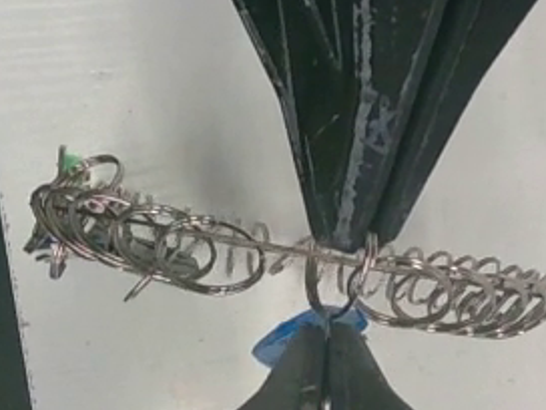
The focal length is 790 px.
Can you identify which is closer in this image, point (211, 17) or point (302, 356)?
point (302, 356)

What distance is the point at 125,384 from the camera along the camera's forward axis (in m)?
0.299

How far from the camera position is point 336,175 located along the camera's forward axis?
136 mm

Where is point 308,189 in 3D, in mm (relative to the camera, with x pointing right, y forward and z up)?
(7, 146, 3)

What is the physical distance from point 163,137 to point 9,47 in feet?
0.214

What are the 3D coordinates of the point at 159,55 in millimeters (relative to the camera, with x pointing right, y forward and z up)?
(-44, 312, 58)

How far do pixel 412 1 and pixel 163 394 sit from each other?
0.227 meters

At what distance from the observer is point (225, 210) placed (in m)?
0.311

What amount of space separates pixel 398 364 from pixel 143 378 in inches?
4.04

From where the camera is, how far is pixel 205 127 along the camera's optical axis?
12.30 inches

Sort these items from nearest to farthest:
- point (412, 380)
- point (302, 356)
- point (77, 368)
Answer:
point (302, 356), point (77, 368), point (412, 380)

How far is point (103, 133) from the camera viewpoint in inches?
12.04

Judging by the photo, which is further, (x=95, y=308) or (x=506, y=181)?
(x=506, y=181)

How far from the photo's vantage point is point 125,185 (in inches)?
12.04

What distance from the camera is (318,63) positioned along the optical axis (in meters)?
0.134

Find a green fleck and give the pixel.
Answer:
(65,167)

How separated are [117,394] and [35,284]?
51 mm

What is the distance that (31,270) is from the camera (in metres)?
0.298
